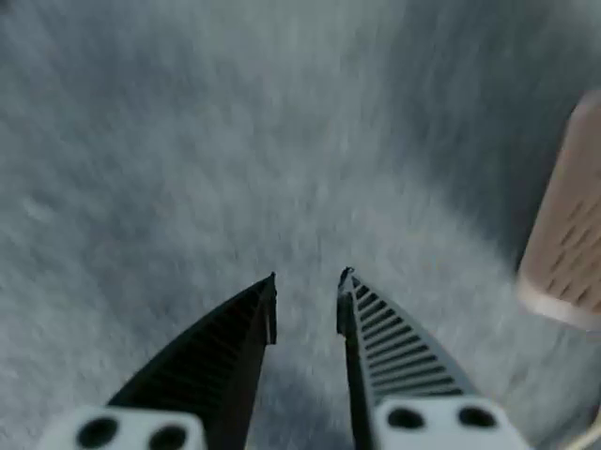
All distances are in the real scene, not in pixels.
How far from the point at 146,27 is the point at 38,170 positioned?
12.3cm

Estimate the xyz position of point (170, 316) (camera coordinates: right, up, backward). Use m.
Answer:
(-0.087, -0.061, -0.283)

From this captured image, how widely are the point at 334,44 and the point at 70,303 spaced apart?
0.818 feet

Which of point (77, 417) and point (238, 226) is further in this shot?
point (238, 226)

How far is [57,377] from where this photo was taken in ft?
0.966

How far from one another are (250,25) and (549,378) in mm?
296

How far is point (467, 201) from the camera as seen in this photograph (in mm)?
268

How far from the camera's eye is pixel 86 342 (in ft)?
0.953

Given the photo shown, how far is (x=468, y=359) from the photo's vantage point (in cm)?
26.6

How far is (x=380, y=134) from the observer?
27.4 cm

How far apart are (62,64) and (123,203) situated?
0.353 feet

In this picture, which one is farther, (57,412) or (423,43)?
(57,412)

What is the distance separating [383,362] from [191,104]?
243 mm

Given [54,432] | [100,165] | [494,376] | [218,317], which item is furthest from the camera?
[100,165]

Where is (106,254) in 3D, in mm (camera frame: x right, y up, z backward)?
(-131, -20, -288)

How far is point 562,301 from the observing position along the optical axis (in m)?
0.254

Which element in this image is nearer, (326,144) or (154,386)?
(154,386)

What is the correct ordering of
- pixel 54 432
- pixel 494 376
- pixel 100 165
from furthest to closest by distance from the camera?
pixel 100 165, pixel 494 376, pixel 54 432

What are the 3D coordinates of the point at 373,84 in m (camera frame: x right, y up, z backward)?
(0.047, 0.091, -0.276)

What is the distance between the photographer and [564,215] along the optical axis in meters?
0.237

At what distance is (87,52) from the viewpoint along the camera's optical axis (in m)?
0.293

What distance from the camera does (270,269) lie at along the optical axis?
278 millimetres

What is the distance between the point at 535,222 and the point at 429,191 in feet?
0.214
